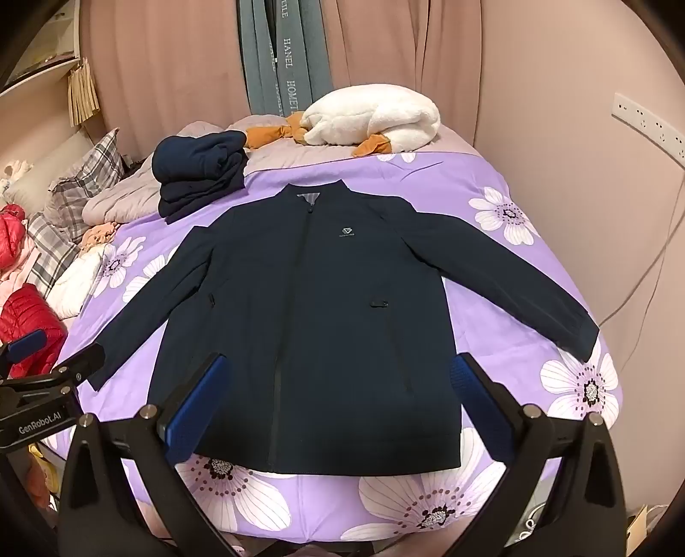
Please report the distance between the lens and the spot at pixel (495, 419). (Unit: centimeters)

I'd say 7.1 cm.

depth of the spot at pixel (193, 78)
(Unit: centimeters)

I'd estimate 84.0 cm.

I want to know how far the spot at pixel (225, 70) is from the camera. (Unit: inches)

About 33.4 in.

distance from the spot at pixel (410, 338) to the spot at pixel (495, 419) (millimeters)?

~185 mm

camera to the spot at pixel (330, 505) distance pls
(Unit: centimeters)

15.3 cm, roughly.

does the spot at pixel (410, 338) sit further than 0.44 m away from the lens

no

